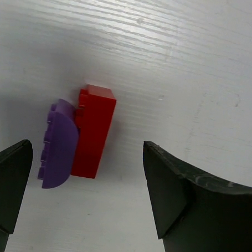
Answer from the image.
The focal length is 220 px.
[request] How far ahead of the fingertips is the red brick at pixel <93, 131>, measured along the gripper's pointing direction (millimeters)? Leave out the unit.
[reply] 8
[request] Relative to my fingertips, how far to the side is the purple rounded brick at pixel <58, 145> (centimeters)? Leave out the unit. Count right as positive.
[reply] -2.0
